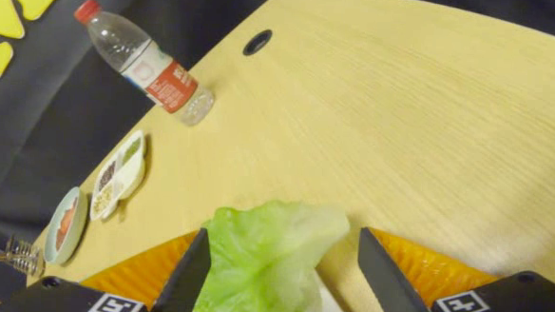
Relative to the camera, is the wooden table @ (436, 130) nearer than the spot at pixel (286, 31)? Yes
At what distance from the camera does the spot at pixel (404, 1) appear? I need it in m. About 0.29m from the camera.
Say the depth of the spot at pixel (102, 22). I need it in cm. 29cm from the camera.
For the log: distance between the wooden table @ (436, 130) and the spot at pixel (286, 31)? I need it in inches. roughly 12in
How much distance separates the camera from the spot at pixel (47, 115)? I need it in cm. Maybe 63cm.
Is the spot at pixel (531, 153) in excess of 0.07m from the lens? Yes
